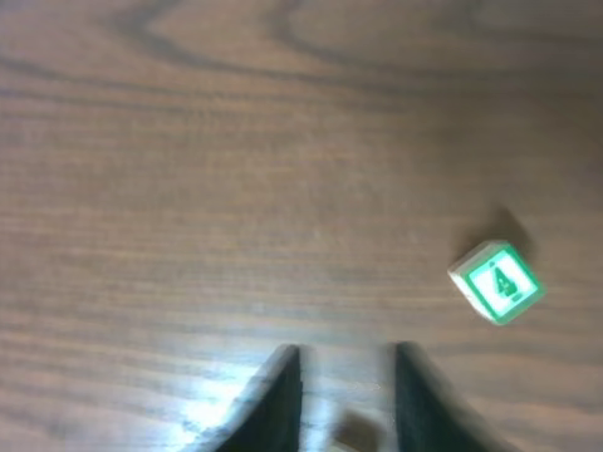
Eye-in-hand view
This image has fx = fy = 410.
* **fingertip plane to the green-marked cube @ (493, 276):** 0.098 metres
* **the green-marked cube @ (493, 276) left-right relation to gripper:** right
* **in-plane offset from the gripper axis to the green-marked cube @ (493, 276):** 0.072 metres to the right and 0.035 metres down
